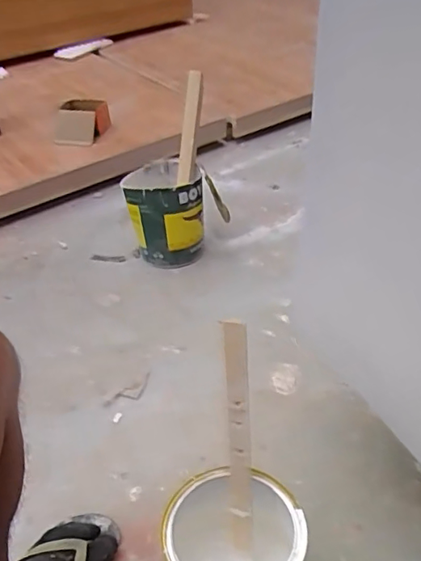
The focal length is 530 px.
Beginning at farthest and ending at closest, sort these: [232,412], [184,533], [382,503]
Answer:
[382,503]
[184,533]
[232,412]

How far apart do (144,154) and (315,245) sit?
0.78 meters

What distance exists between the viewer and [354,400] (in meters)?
0.97

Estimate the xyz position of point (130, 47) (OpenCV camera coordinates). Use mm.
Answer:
(-379, -1092, 2672)

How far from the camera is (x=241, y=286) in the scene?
1.24m

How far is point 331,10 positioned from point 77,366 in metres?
0.78

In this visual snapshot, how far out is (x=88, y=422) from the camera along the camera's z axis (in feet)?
3.16

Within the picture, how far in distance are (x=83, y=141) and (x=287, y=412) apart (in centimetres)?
119.7

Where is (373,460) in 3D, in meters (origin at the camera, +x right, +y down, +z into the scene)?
(0.277, 0.305, 0.872)

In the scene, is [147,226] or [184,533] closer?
[184,533]

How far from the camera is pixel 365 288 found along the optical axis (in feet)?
3.78

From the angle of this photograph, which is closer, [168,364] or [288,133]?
[168,364]

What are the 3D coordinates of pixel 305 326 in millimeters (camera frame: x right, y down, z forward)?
(219, 108, 1215)

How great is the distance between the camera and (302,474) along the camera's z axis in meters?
0.85

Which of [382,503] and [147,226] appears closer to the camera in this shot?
[382,503]

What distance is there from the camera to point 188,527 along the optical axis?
2.255 feet

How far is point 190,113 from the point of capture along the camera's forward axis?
1.25 m

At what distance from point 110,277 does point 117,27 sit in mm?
1787

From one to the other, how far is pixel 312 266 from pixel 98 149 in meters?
0.92

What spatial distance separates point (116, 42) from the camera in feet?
8.65

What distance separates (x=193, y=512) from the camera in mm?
694

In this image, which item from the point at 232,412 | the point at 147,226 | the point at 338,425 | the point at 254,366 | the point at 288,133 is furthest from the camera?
the point at 288,133

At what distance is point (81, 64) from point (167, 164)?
1.54 metres
